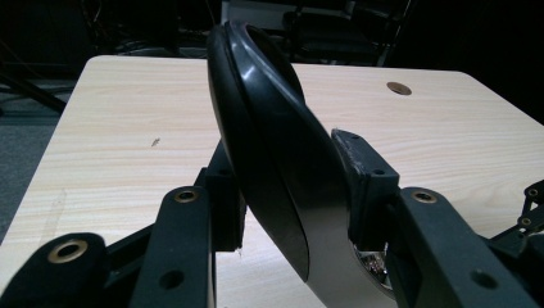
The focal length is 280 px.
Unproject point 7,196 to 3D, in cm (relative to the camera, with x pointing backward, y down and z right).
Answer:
(-97.7, 15.2, -93.5)

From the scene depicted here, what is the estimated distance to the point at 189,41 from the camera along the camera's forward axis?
6.304ft

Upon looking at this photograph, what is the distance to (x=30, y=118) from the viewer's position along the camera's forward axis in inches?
50.07

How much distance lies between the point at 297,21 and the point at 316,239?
1.324 m

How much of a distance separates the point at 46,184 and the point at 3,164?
114.4 cm

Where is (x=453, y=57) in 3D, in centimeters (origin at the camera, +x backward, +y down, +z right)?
(-131.2, -46.0, 86.2)

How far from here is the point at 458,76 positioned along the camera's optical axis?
0.648 meters

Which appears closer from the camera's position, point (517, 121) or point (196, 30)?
point (517, 121)

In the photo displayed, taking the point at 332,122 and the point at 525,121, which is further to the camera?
the point at 525,121

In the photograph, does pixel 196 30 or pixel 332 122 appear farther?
pixel 196 30

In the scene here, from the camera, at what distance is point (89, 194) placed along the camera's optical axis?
269 mm

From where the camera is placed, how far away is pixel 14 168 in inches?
41.94

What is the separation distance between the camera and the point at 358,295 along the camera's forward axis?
0.100m

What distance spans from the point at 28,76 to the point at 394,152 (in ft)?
6.187

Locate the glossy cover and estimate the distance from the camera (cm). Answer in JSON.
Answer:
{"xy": [276, 159], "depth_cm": 6.3}

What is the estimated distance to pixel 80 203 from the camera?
261 mm

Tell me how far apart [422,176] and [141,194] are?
341 mm

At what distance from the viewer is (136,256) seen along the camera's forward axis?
68mm
